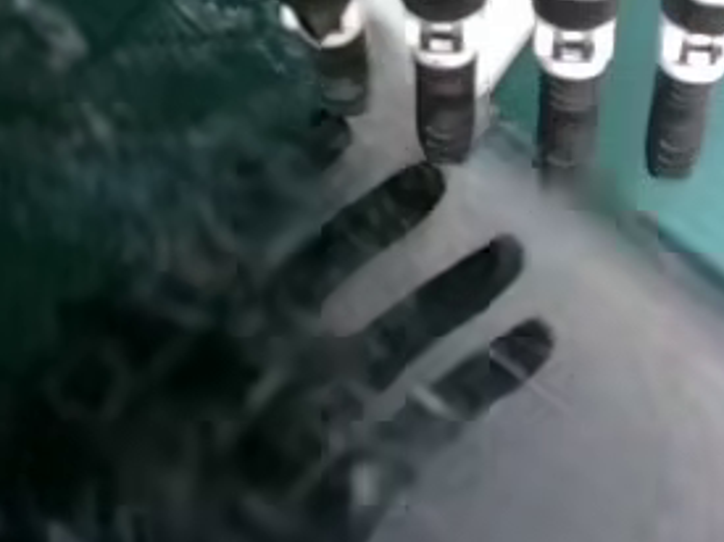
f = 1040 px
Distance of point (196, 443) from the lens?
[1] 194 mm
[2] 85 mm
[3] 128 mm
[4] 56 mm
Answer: [3] 128 mm
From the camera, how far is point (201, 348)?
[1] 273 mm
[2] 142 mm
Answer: [2] 142 mm
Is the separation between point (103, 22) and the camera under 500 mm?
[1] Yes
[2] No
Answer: [1] Yes
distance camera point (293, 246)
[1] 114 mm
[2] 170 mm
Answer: [2] 170 mm
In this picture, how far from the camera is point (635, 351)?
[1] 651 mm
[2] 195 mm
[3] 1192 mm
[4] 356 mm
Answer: [2] 195 mm
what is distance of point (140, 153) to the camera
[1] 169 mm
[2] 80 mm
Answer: [1] 169 mm
